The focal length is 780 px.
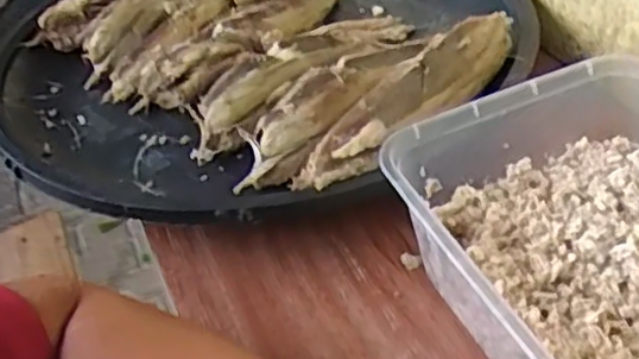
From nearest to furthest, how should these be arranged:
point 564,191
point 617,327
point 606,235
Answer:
point 617,327 < point 606,235 < point 564,191

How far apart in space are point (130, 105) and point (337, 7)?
181 millimetres

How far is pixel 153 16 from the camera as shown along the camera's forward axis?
56.5cm

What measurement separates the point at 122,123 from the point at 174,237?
9.8cm

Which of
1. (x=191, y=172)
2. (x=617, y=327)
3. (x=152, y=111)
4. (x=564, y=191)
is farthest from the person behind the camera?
(x=152, y=111)

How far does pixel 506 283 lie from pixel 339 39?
0.788 feet

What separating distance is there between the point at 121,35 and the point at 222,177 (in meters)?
0.167

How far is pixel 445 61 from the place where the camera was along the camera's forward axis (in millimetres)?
459

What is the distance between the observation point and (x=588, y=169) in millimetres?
397

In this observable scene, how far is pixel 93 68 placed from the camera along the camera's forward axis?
557 mm

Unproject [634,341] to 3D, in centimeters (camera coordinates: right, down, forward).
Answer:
(12.7, 6.5, 31.7)

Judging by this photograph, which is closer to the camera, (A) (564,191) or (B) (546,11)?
(A) (564,191)

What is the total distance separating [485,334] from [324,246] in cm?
10.6

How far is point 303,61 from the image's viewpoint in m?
0.503

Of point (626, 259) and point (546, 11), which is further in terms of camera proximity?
point (546, 11)

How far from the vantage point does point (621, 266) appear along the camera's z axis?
1.130 feet

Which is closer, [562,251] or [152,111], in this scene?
[562,251]

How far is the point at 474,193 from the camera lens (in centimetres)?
40.0

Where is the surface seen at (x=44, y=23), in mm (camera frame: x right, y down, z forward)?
(-202, -115, 573)

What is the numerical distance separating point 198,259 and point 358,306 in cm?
9.7

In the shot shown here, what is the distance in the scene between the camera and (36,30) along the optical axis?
0.579 metres

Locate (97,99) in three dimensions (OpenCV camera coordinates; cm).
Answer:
(-15.0, -5.4, 53.1)

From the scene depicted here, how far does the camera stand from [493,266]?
35.2 cm
